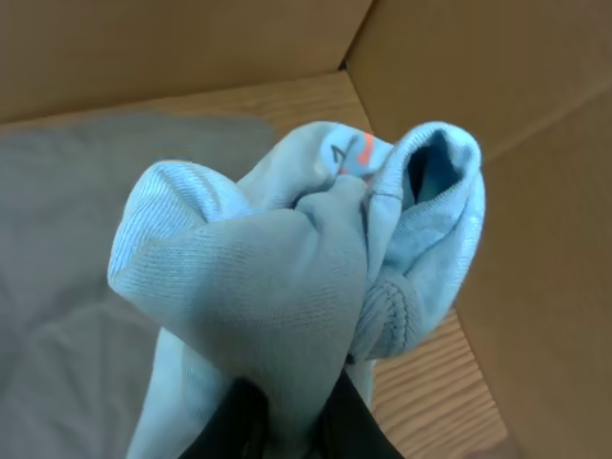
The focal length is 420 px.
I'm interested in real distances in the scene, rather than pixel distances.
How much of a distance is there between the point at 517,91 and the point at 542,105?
1.9 cm

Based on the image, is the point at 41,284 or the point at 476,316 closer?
the point at 41,284

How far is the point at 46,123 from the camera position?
1.068 feet

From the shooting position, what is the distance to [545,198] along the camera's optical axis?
10.35 inches

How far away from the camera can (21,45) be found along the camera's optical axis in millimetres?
260

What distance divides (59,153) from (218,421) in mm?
323

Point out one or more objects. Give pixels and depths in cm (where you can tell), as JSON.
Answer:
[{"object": "cardboard wall", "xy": [548, 191], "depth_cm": 26.0}, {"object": "light blue T-shirt", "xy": [295, 268]}]

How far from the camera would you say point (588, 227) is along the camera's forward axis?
24.4 cm

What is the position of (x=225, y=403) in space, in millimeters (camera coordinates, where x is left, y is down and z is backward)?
(14, 29, -69)

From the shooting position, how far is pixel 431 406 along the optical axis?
34.3cm

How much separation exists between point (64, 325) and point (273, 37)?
0.910ft

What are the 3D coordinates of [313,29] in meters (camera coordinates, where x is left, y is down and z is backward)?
(-0.006, -0.171, -0.353)

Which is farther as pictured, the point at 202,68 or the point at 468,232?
the point at 202,68

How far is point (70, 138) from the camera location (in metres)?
0.324

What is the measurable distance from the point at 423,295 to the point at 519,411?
0.306 m

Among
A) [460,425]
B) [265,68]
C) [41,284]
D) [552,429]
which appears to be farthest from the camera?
[265,68]

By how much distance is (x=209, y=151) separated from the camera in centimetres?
35.5

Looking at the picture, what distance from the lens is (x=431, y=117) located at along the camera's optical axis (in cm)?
33.3
